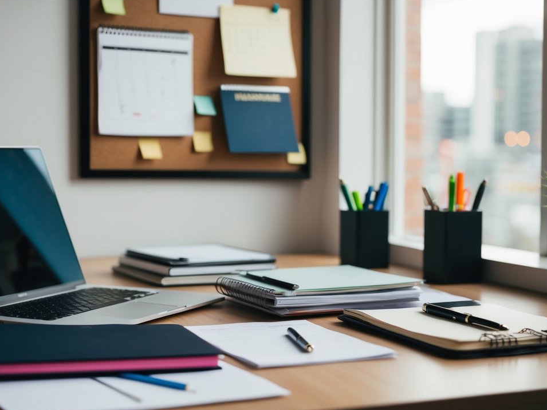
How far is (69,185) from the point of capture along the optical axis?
1.57m

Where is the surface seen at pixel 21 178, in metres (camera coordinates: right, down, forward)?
(-0.43, -0.04, 1.12)

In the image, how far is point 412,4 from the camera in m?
1.76

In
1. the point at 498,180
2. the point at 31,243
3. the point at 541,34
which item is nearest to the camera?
the point at 31,243

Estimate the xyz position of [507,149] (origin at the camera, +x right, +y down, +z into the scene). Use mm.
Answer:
(523, -124, 1508)

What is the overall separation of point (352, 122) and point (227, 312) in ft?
2.86

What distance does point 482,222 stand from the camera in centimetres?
131

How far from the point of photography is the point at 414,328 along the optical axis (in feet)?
2.76

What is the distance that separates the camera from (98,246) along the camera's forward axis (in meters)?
1.62

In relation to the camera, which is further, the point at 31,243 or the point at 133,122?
the point at 133,122

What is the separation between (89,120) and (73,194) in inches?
7.2

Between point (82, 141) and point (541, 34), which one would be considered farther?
point (82, 141)

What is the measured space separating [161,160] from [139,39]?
0.30 meters

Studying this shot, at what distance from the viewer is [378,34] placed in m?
1.77

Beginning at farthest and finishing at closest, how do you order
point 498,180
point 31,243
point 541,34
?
point 498,180
point 541,34
point 31,243

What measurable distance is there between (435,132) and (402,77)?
6.8 inches

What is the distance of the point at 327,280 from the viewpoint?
1.06 metres

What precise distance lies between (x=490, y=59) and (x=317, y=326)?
3.11ft

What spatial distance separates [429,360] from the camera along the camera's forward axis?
0.76 m

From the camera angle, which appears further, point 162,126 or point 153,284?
point 162,126

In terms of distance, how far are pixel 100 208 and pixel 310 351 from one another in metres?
0.97

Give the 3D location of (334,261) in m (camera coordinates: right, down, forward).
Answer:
(0.15, 0.14, 1.61)

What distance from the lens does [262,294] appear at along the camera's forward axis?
979 mm
